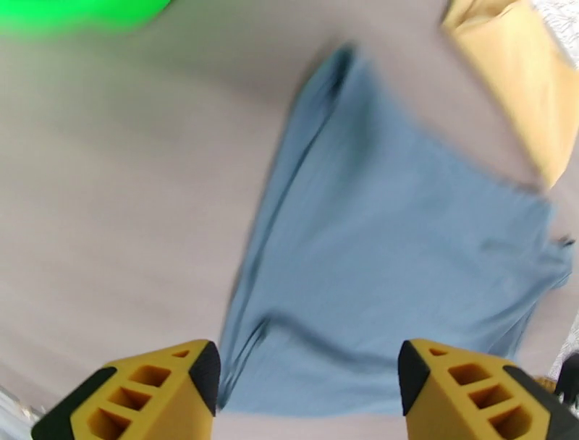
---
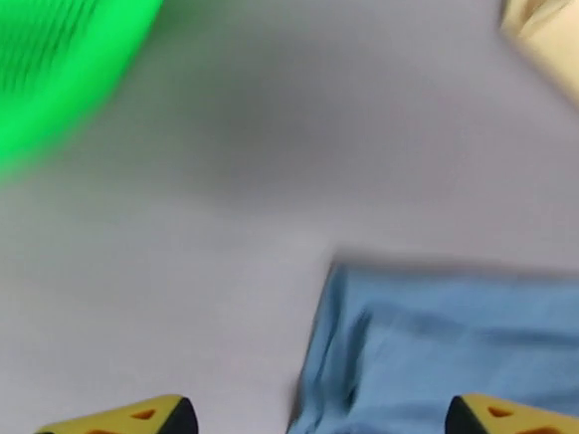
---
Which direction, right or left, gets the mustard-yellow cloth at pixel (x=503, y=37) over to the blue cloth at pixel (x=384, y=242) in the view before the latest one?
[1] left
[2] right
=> 1
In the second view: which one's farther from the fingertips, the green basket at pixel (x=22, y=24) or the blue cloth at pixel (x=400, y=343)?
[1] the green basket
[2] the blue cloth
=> 1
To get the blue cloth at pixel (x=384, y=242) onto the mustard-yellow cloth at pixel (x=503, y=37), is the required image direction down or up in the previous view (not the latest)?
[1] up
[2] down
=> 1
